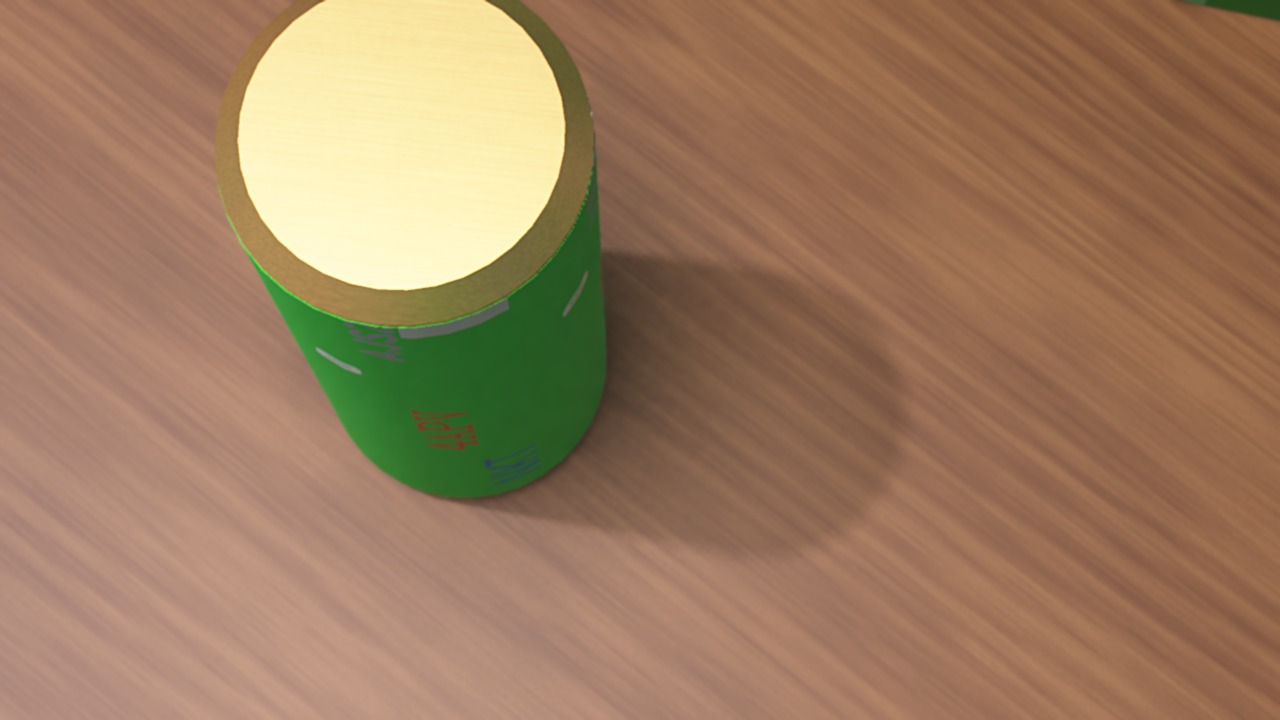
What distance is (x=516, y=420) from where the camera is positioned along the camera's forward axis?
39.3 cm

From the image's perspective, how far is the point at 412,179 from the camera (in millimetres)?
323

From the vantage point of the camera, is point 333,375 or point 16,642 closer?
point 333,375

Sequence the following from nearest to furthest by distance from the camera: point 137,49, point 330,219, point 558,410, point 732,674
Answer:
point 330,219 → point 558,410 → point 732,674 → point 137,49

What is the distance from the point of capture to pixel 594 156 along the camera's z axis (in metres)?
0.330

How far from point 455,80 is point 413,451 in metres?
0.097

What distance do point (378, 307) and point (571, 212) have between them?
0.097 ft

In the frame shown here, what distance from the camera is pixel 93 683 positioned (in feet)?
1.442

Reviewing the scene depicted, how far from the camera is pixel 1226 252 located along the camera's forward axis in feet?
1.510

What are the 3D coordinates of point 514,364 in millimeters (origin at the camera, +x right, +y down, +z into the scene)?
(-19, 1, 359)

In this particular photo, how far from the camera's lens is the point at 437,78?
1.071ft

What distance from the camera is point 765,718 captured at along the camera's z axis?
438mm

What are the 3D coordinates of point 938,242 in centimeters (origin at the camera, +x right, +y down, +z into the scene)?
(5.8, -2.3, 46.1)

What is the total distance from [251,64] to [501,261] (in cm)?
4.6

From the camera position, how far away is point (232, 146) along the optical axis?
32.5cm

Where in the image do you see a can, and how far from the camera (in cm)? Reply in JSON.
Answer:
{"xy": [426, 228], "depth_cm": 32.1}

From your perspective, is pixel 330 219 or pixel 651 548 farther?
pixel 651 548

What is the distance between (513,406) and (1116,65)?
0.159 m
